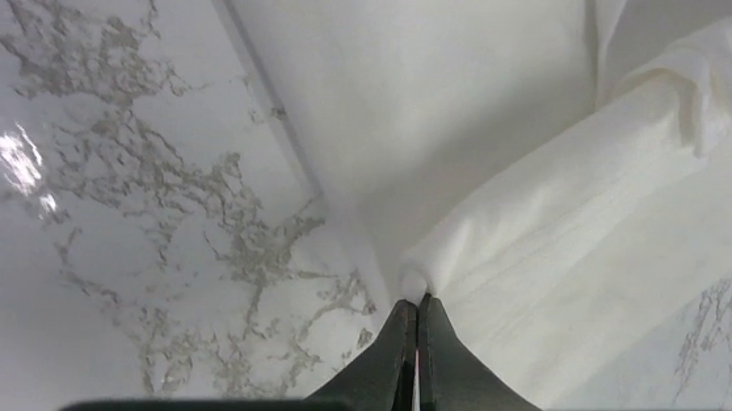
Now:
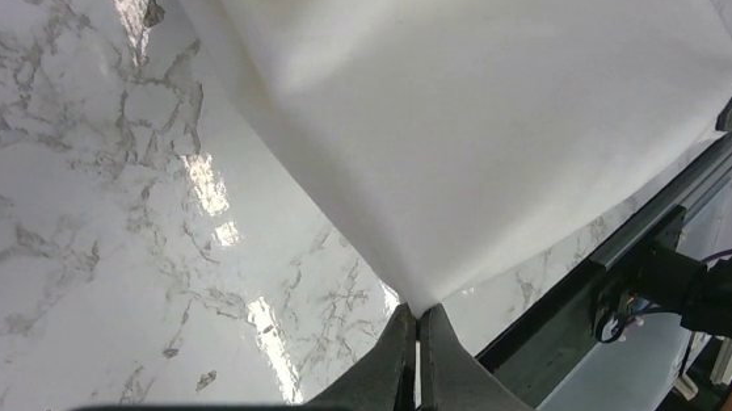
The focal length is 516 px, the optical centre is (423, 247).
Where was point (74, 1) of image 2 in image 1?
[310, 347]
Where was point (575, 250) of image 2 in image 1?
out of view
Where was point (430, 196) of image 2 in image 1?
out of view
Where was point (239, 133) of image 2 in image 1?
hidden
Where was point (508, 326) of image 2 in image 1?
out of view
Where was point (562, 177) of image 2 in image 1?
out of view
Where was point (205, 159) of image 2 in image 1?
out of view
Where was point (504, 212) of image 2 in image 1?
out of view
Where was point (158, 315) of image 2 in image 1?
out of view
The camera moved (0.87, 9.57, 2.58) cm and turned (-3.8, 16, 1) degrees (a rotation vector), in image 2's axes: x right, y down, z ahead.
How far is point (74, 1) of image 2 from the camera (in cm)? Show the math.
Same point in image 1: (310, 347)
Lens distortion: small
Corrected for the turn = (310, 347) rotated by (3.8, -16, -1) degrees = (149, 324)
Disparity in y = 324 - 1 = 323 px
Pixels from centre = 324 - 247 = 77 px
Depth = (focal length * move down - pixels from centre * move ahead) / disparity = (516 * 9.57 - 77 * 2.58) / 323 = (4938.12 - 198.66) / 323 = 4739.46 / 323 = 14.7 cm
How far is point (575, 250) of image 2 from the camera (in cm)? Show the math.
Same point in image 1: out of view, so can't triangulate
Depth ~ 46.1 cm
